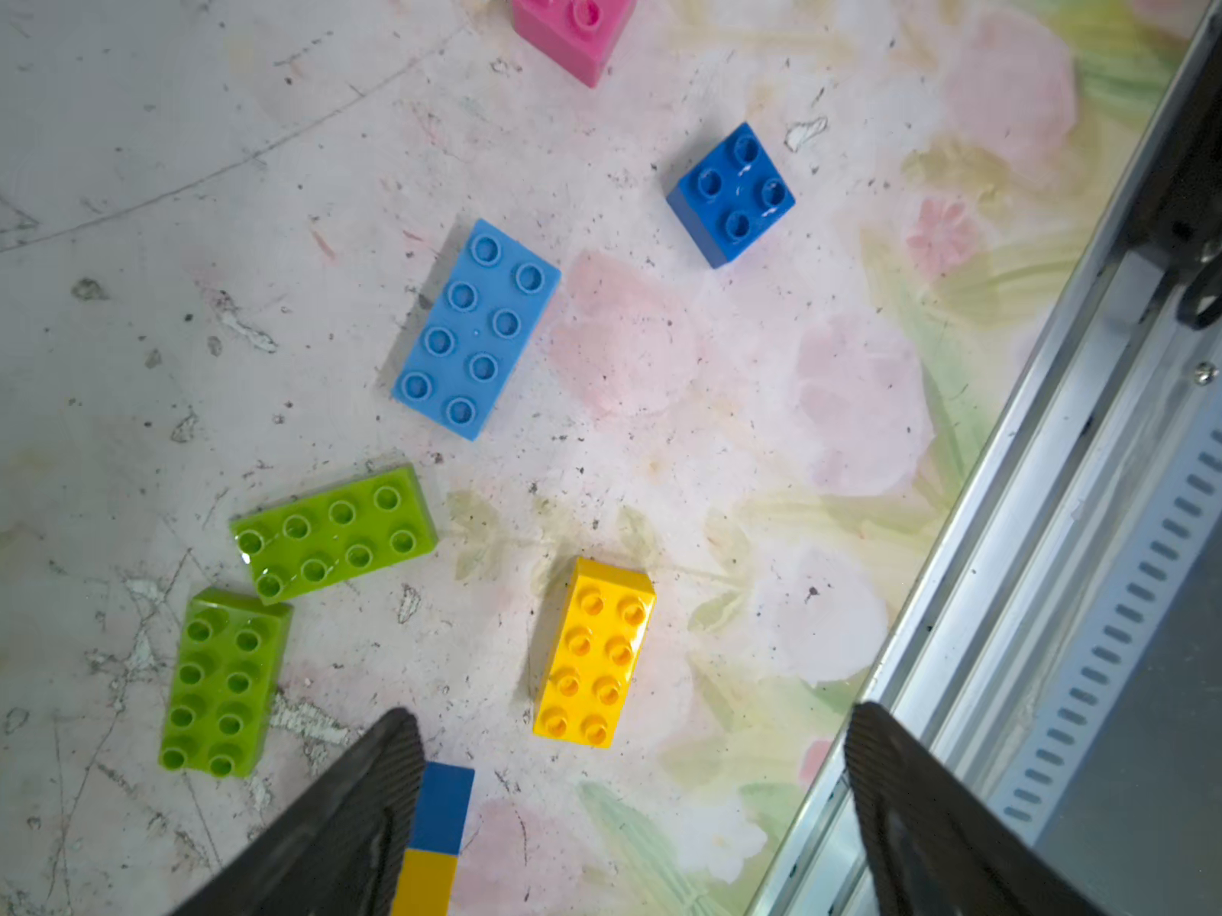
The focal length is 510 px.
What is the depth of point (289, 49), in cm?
17.1
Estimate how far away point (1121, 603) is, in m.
0.251
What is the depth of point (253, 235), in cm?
17.8
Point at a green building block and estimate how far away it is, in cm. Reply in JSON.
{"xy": [234, 637], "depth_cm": 18.5}
